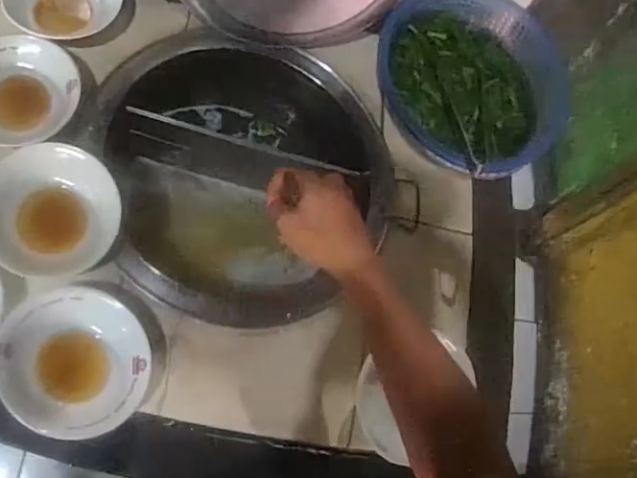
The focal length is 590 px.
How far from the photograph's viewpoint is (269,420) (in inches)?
25.17

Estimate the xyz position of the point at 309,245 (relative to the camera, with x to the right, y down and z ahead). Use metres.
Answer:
(-0.008, 0.006, 0.543)

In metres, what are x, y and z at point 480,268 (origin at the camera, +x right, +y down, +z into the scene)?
(0.230, 0.048, 0.813)

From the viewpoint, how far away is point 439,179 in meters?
0.835

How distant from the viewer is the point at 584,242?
69.19 inches

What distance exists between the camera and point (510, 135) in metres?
0.814

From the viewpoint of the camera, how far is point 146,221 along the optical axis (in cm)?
83.4

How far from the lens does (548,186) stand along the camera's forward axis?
2019mm

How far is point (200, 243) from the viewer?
2.767ft

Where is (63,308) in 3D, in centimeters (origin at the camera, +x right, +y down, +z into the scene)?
(-25.8, 7.8, 57.0)

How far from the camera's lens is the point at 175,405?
61.7cm

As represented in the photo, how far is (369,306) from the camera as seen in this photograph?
1.662ft
